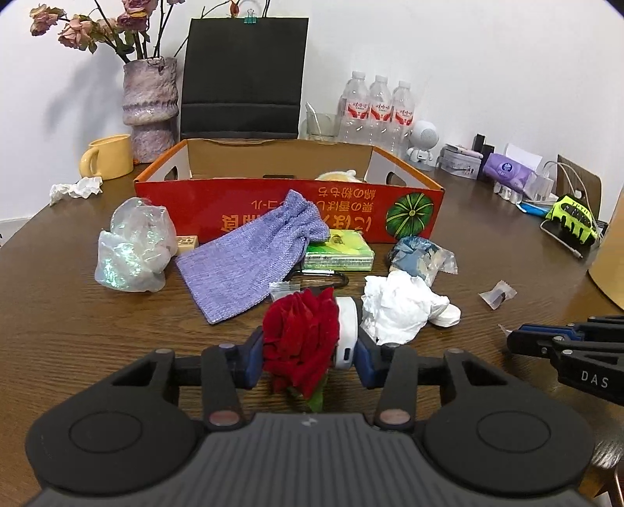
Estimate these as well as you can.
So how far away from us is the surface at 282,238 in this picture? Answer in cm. Around 25.2 cm
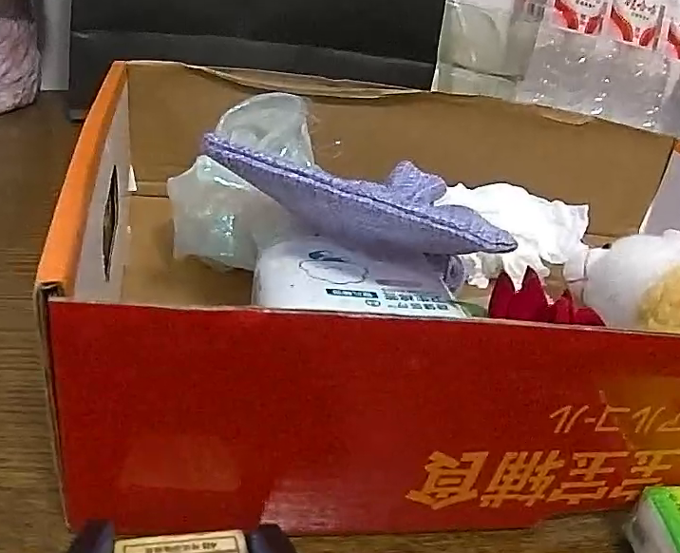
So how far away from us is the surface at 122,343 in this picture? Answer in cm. Around 13.4 cm
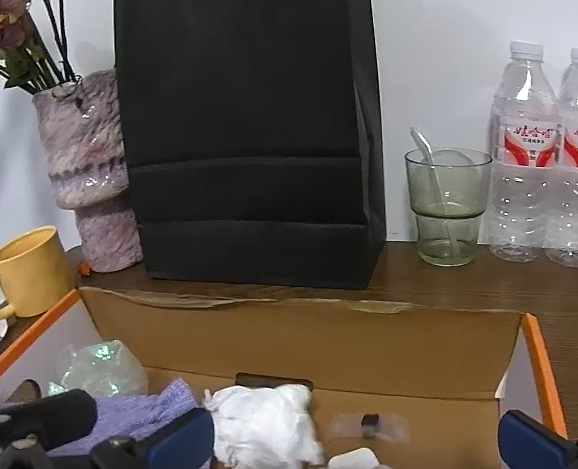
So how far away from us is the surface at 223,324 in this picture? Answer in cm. Around 29.0 cm
